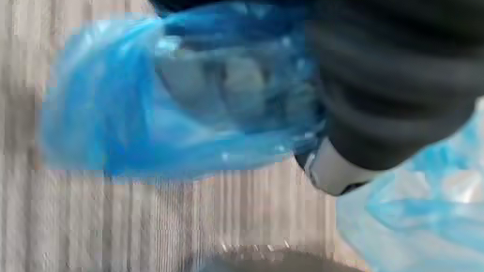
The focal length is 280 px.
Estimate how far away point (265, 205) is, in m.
0.548
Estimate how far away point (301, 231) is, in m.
0.589
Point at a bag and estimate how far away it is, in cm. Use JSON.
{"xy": [203, 91], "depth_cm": 8.5}
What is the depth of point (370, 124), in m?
0.062
